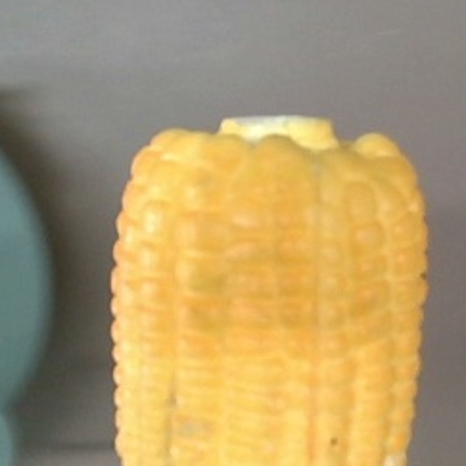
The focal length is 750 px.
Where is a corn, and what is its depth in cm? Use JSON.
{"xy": [269, 252], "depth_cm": 10.6}
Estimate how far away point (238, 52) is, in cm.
43.2
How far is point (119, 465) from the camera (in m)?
0.499
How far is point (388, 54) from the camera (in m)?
0.427
